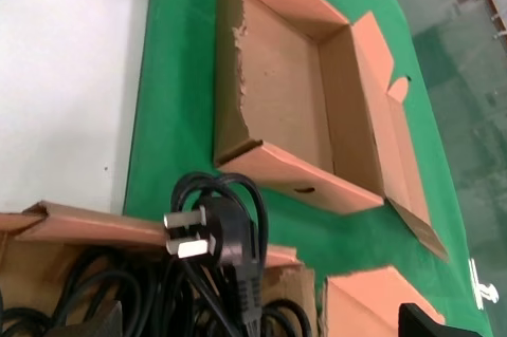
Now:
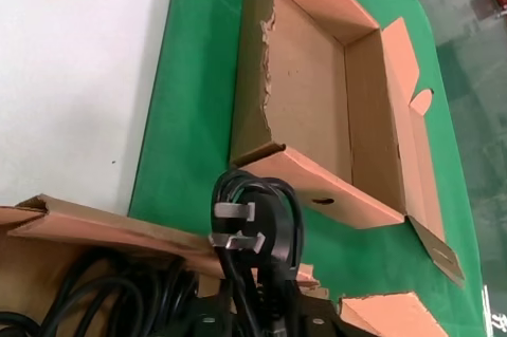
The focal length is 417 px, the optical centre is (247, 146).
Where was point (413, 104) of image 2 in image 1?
[390, 92]
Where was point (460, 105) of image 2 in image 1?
[448, 88]
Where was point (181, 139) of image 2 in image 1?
[166, 143]
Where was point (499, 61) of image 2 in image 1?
[482, 42]
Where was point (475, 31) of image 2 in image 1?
[457, 14]
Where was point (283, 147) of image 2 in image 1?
[260, 143]
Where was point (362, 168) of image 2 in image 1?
[342, 157]
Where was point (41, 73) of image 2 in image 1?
[33, 93]
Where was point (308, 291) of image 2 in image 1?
[294, 272]
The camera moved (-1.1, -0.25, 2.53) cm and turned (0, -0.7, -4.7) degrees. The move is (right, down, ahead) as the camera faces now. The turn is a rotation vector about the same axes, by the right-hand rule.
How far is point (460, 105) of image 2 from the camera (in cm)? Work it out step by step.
Same point in image 1: (448, 88)
Lens distortion: small
Corrected for the turn = (448, 88) rotated by (0, 0.7, 4.7) degrees = (458, 105)
Shift in x = 458 - 460 = -2 px, too small to triangulate
Depth by eye ≈ 357.6 cm
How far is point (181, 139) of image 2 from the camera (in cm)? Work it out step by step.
Same point in image 1: (166, 143)
Lens distortion: small
Corrected for the turn = (166, 143) rotated by (0, 0.7, 4.7) degrees = (172, 137)
Shift in x = 172 - 181 = -9 px, too small to triangulate
Depth by eye ≈ 28.8 cm
